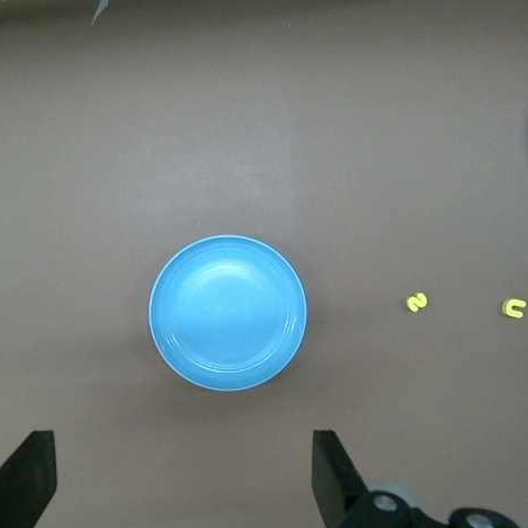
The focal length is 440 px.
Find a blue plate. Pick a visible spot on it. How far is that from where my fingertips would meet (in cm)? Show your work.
Where the fingertips would meet: pixel (185, 440), depth: about 16.4 cm
Blue plate: pixel (227, 303), depth: about 56.4 cm
Ahead = object depth - fingertip depth = 56.4 - 16.4 = 40.0 cm
Right of the fingertips: about 3.0 cm
Down from the fingertips: about -2.6 cm
Straight-line distance = sqrt(ahead^2 + right^2 + down^2) = sqrt(40.0^2 + 3.0^2 + (-2.6)^2) = 40.2 cm
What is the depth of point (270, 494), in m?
0.587
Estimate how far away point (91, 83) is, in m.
0.551
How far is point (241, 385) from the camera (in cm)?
55.4
